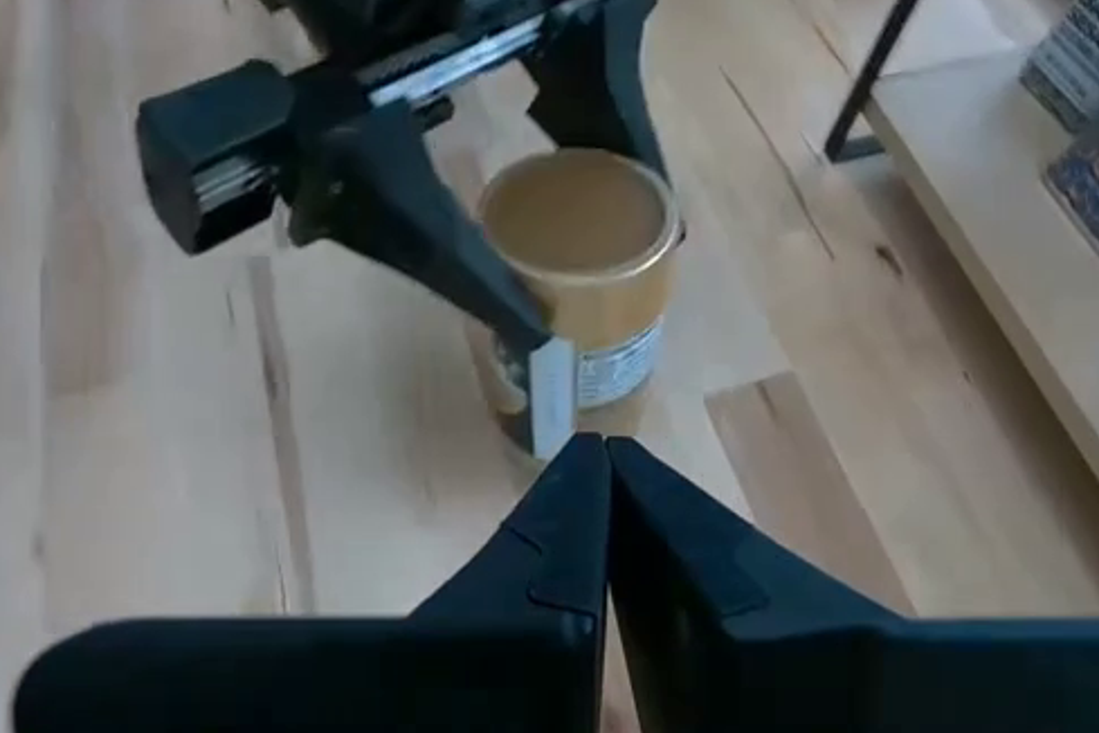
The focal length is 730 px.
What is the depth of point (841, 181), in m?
0.365
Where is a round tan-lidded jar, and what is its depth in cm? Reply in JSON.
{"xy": [578, 270], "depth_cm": 19.9}
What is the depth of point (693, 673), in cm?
6.3
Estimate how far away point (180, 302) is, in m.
0.325
